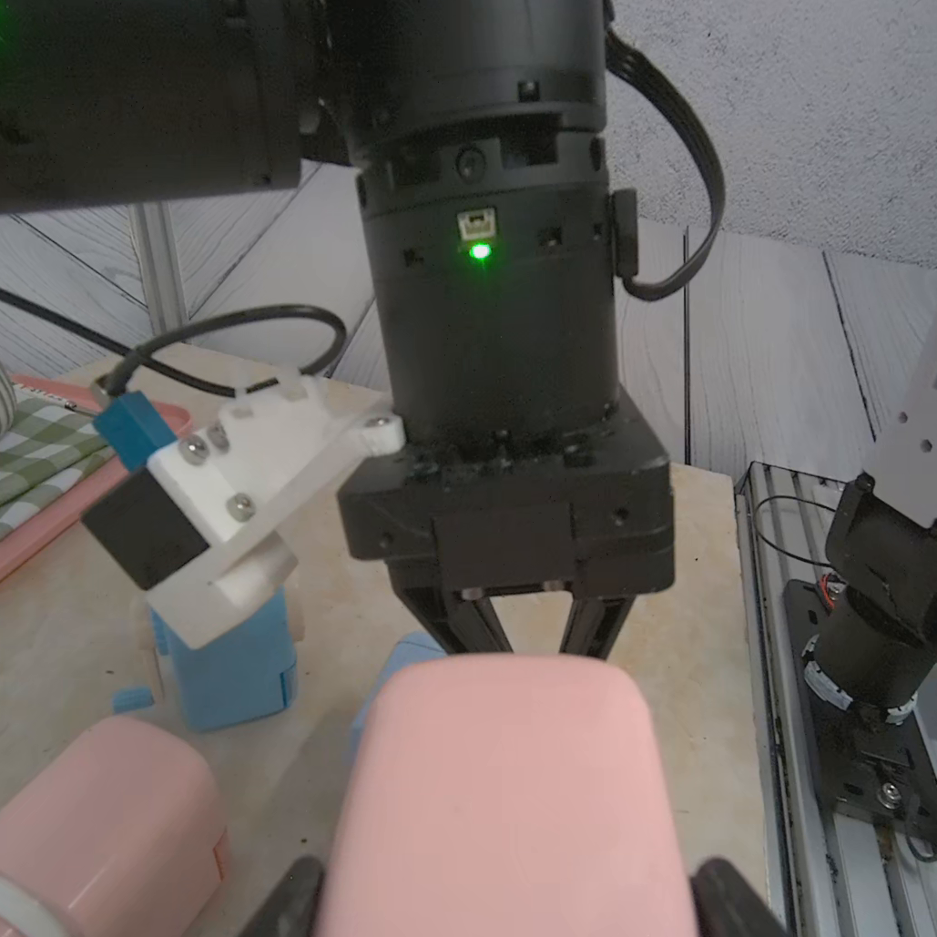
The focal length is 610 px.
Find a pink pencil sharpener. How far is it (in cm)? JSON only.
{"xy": [99, 858], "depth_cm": 19.6}
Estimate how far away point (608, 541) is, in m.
0.116
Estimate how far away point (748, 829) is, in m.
0.326
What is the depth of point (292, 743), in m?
0.325
